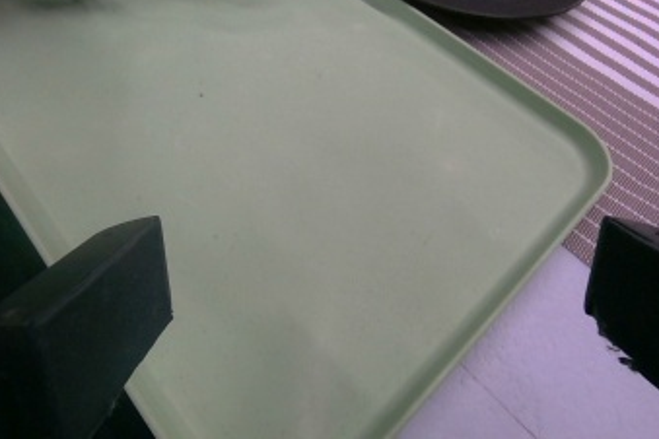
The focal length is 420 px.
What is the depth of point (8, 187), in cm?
19.9
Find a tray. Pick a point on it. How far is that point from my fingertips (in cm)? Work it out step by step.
Where the fingertips would meet: pixel (370, 230), depth ≈ 11.2 cm
Tray: pixel (257, 105), depth ≈ 24.9 cm
Forward = object depth - fingertip depth = 24.9 - 11.2 = 13.7 cm
Right of the fingertips ≈ -5.6 cm
Down from the fingertips ≈ -6.5 cm
Straight-line distance = √(forward² + right² + down²) = √(13.7² + (-5.6)² + (-6.5)²) = 16.2 cm
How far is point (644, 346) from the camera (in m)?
0.08
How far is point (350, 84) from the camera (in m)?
0.27
